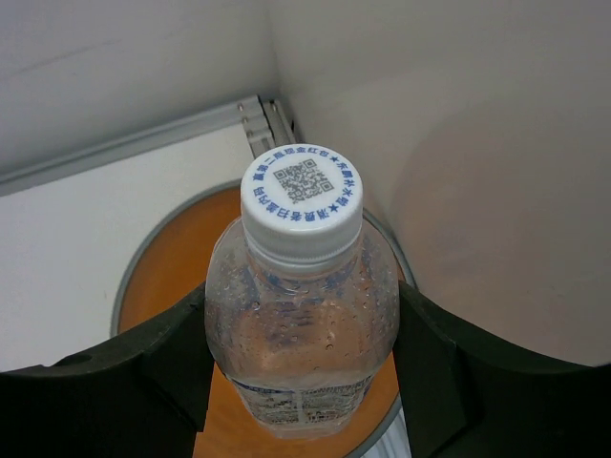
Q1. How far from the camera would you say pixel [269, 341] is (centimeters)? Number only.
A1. 10.6

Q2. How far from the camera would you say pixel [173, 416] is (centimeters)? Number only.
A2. 9.0

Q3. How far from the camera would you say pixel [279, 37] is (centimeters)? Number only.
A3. 53.6

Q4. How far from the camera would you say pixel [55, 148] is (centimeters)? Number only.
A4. 62.6

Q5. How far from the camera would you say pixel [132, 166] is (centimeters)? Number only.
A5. 61.2

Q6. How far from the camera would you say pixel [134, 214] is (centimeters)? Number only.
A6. 58.5

